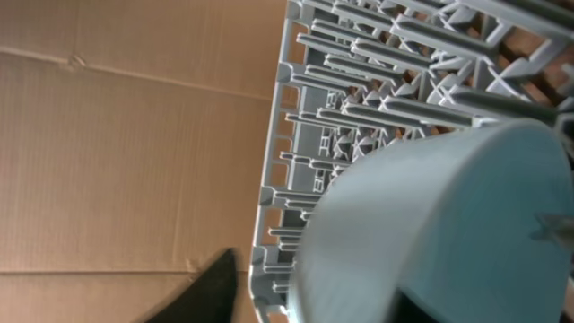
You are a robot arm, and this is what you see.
- In the image seen by the wrist camera, must the arm shift upward or downward to aim at the grey dish rack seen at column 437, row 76?
- up
- Estimate how much forward motion is left before the fingertips draw even with the grey dish rack. Measure in cm.
- 18.8 centimetres
- How big is the sideways gap from the hand to the grey dish rack, and which way? Measure in cm.
- 12.9 centimetres right
